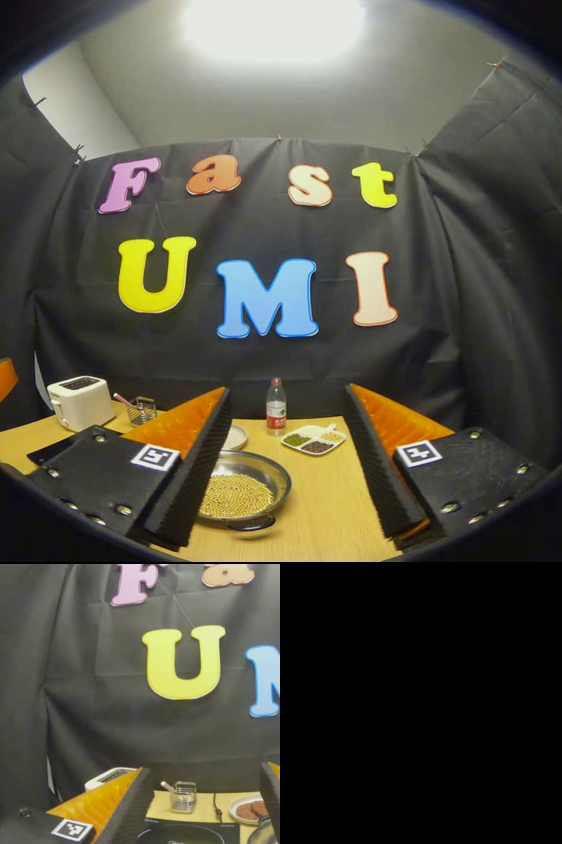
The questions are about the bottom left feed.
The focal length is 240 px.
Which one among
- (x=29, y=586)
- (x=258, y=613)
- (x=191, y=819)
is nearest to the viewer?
(x=191, y=819)

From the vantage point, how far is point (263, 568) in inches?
32.53

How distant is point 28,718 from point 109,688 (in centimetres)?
42.4

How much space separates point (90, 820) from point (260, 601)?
108.4cm

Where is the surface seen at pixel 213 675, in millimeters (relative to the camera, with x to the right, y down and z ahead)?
(292, -128, 881)

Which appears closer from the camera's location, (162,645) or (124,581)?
(162,645)

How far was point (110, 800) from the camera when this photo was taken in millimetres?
120

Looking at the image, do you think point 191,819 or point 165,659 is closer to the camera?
point 191,819

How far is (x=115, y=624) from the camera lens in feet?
3.447

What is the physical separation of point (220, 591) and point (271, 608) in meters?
0.260

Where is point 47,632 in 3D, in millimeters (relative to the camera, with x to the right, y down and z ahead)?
(-520, -398, 1123)

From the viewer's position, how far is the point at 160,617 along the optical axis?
3.213 feet

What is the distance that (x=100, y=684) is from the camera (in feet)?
3.380

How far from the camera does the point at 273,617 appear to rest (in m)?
0.805

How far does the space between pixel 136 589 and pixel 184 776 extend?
1.031m

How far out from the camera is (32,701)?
1025mm

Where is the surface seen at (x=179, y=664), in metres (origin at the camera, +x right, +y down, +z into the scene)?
(0.162, -0.189, 0.936)

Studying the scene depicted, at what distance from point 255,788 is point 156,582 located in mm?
1190

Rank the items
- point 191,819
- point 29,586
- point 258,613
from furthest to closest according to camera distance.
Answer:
point 29,586 → point 258,613 → point 191,819

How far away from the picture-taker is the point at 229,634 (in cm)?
87.1

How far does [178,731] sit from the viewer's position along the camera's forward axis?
3.051ft

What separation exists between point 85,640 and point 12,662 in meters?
0.388

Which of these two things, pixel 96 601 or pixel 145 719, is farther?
pixel 96 601
